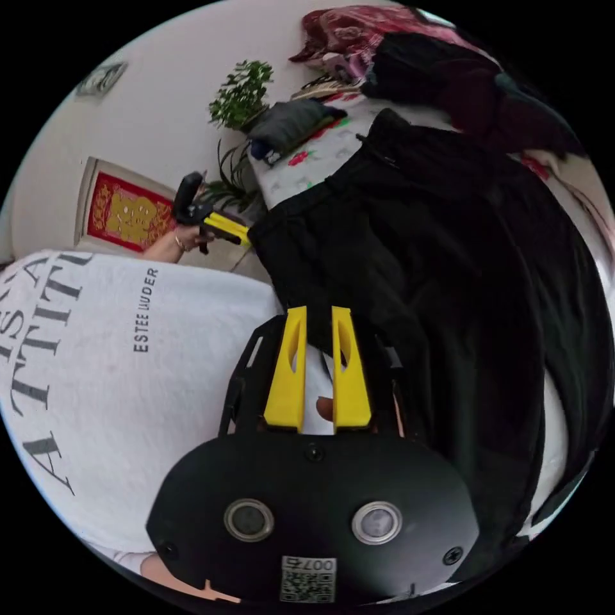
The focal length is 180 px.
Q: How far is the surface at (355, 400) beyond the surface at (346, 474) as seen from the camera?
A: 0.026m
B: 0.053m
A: A: 0.026m
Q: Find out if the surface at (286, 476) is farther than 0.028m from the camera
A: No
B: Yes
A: B: Yes
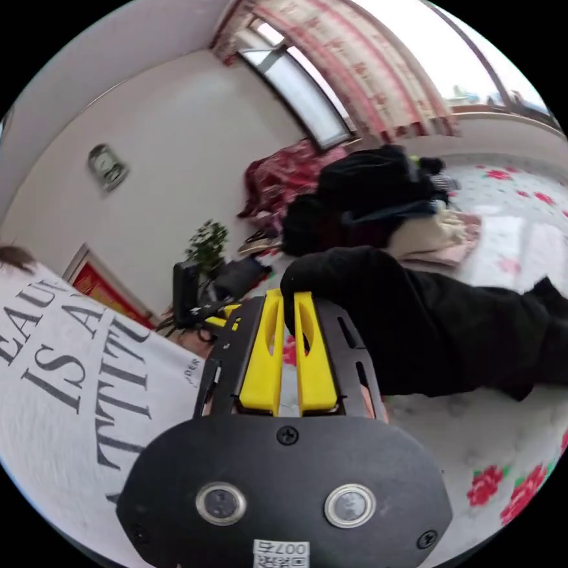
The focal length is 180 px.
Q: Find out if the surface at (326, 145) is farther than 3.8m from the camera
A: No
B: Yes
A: A: No
